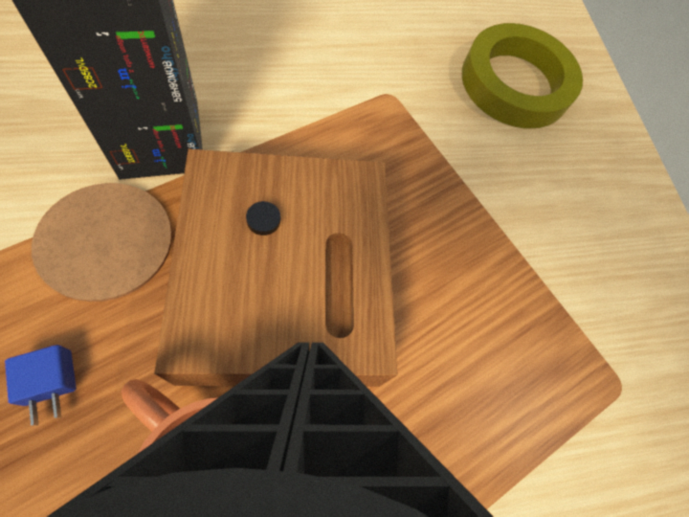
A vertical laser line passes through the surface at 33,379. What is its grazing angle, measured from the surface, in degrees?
90°.
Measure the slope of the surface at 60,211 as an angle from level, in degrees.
0°.
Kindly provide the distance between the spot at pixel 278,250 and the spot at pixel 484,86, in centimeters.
26 centimeters.
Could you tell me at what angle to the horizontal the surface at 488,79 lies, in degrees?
1°.
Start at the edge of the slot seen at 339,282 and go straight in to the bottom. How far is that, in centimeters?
1 centimeter.
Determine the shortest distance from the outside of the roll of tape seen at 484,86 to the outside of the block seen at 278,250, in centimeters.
16 centimeters.
